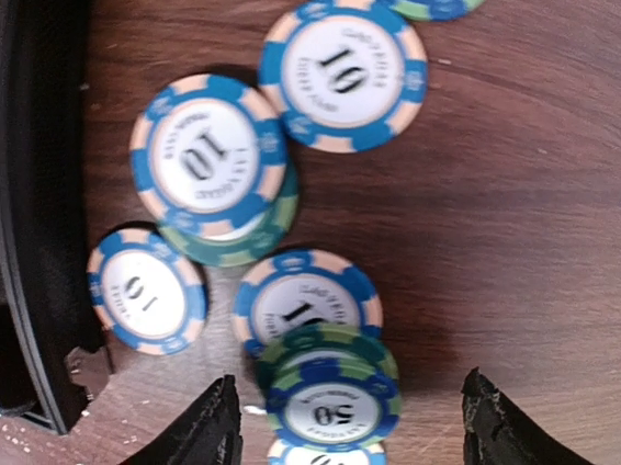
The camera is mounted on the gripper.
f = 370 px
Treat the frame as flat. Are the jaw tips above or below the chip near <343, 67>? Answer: In the frame, the jaw tips are below the chip near <343, 67>.
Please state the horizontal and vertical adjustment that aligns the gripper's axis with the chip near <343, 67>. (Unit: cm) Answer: Go 0.2 cm to the left and 8.2 cm up.
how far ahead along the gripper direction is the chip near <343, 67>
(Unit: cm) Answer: 2.8 cm along the approach axis.
